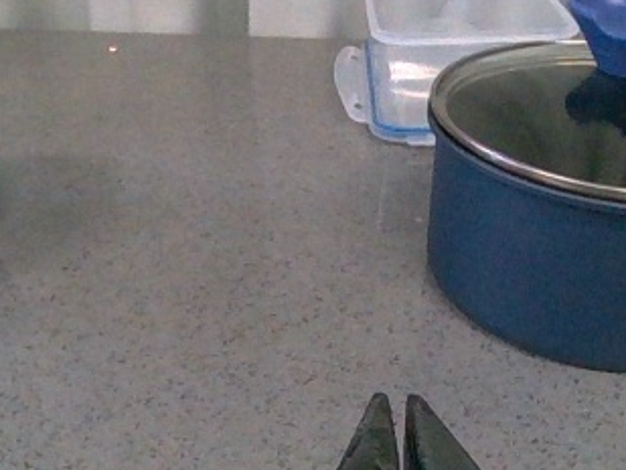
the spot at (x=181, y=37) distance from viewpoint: 71.9cm
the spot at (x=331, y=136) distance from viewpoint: 53.8cm
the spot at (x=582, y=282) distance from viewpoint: 31.4cm
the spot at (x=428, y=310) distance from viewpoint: 37.3cm
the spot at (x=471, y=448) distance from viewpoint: 30.0cm
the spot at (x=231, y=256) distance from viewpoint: 41.1cm
